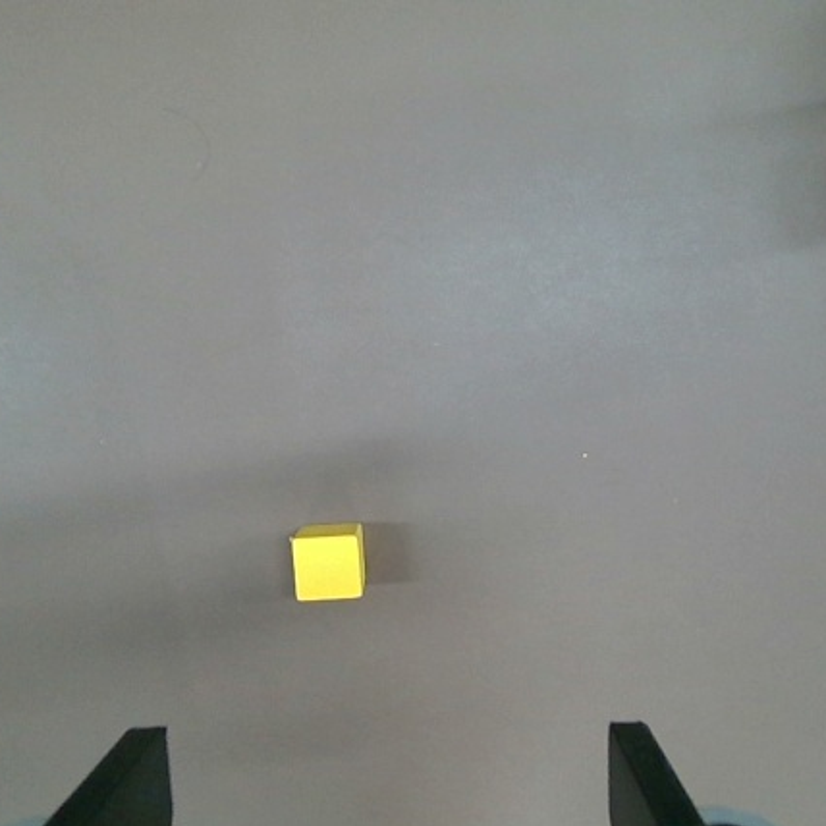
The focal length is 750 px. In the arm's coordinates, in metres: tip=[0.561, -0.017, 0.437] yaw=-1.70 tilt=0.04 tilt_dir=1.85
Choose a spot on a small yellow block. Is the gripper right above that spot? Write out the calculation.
Small yellow block: at (329, 550)
Spot straight below the gripper: (442, 467)
Error right in the picture ≈ -0.084 m
Error up in the picture ≈ -0.055 m
Picture right, in the arm's axes = (cos(yaw), sin(yaw)) = (cos(-1.70), sin(-1.70)) = (-0.129, -0.992)
Picture up, in the arm's axes = (-sin(yaw), cos(yaw)) = (0.992, -0.129)
Move = error right × picture right + error up × picture up = -0.084 × (-0.129, -0.992) + (-0.055) × (0.992, -0.129) = (-0.044, 0.090) m
New position = tip + move = (0.561, -0.017) + (-0.044, 0.090) = (0.517, 0.073) m
Length of the move = √((-0.044)² + 0.090²) = 0.100 m
Lined up (within 0.02 m)? 0.100 ≥ 0.02, so no
